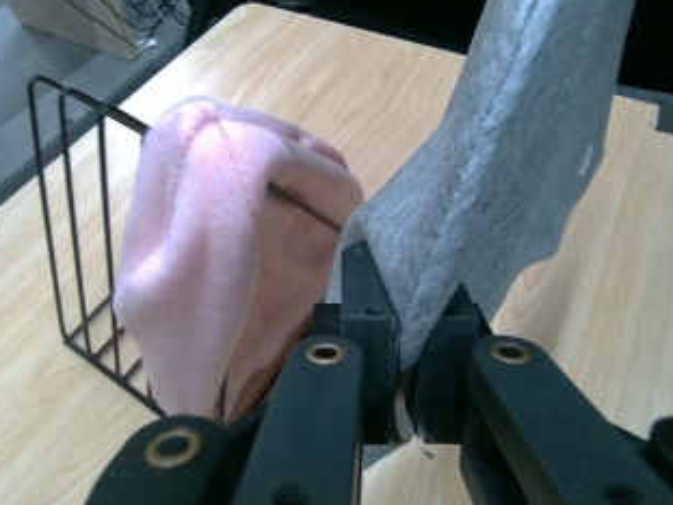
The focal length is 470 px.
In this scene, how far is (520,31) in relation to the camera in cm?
8.1

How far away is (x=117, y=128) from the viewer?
1.638 ft

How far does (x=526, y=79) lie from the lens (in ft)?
0.28

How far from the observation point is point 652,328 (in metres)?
0.34

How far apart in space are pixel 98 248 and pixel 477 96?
1.326 ft

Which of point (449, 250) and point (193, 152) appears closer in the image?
point (449, 250)

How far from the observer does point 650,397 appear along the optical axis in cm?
31.4

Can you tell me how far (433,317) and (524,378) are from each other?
22mm

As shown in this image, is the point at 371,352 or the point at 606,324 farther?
the point at 606,324

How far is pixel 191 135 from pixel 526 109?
0.14 metres

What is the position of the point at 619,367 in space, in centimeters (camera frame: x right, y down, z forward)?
(20.0, 8.1, 32.6)

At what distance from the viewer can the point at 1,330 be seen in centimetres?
37.2

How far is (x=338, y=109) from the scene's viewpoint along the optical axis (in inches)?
19.48

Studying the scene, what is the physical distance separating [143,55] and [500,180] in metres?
1.77

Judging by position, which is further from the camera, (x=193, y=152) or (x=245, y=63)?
(x=245, y=63)

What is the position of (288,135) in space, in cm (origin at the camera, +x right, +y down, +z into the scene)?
(-2.4, -5.9, 23.9)

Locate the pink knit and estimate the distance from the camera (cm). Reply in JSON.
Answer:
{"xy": [217, 252], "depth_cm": 19.3}

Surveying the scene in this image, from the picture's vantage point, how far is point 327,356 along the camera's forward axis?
7.5cm

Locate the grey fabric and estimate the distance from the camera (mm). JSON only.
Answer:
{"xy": [487, 196], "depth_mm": 93}
